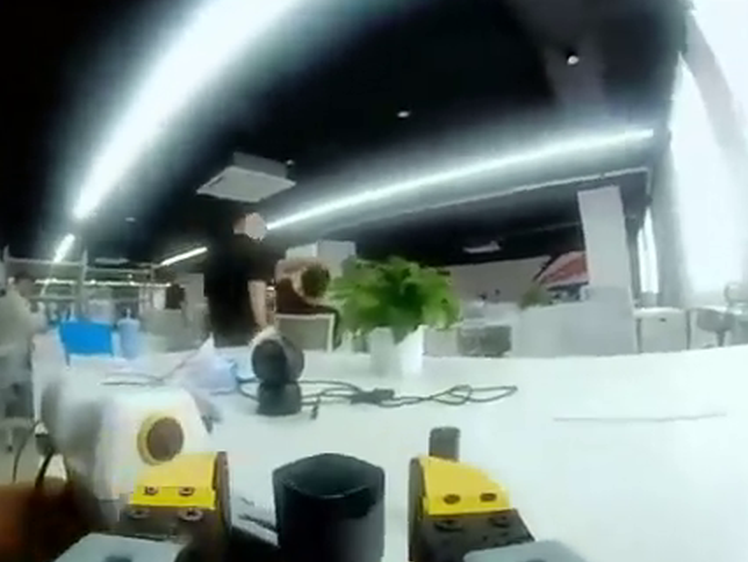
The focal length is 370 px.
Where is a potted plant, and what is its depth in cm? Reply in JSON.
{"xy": [388, 299], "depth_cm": 92.6}
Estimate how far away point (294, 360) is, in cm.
63.4
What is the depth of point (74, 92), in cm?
213.6
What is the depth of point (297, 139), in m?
3.381
